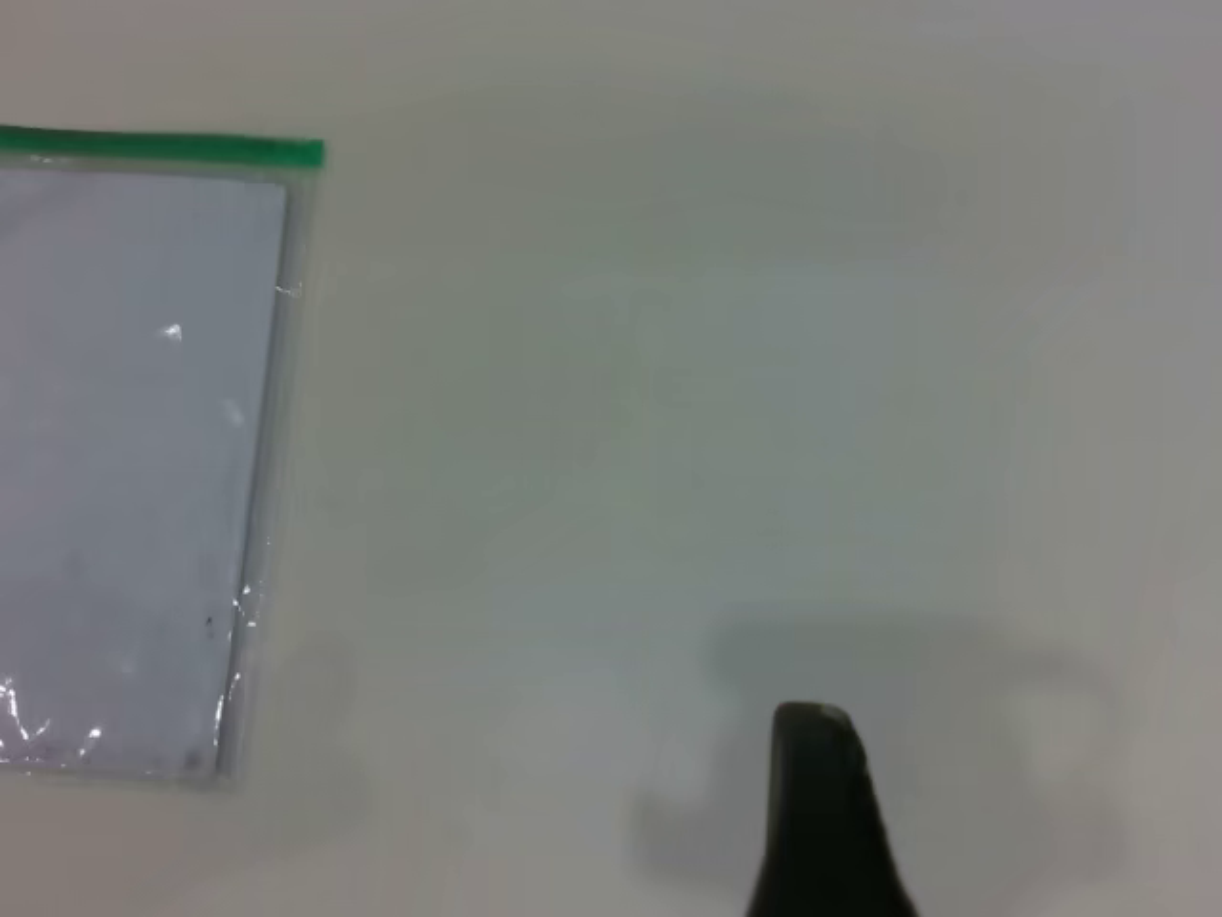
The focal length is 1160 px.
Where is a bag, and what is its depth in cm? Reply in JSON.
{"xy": [134, 461], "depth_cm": 42.6}
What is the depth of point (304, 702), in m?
0.408
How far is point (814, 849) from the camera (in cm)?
9.6
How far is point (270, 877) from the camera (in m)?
0.396
